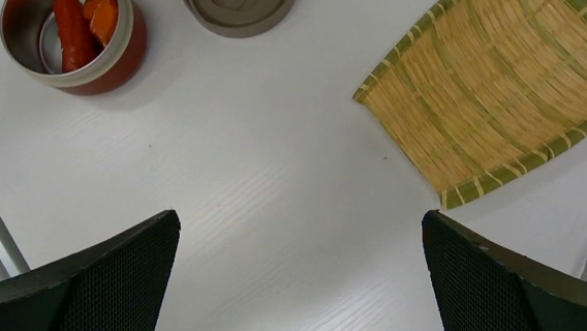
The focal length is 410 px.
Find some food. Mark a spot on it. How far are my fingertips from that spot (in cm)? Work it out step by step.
Where the fingertips would meet: pixel (297, 221), depth ~ 14.9 cm
Food: pixel (76, 42), depth ~ 36.4 cm
Forward = object depth - fingertip depth = 36.4 - 14.9 = 21.5 cm
Right of the fingertips ~ -20.6 cm
Down from the fingertips ~ -13.2 cm
Straight-line distance = sqrt(forward**2 + right**2 + down**2) = sqrt(21.5**2 + (-20.6)**2 + (-13.2)**2) = 32.6 cm
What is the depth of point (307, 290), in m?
0.357
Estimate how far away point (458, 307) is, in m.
0.117
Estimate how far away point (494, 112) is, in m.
0.360
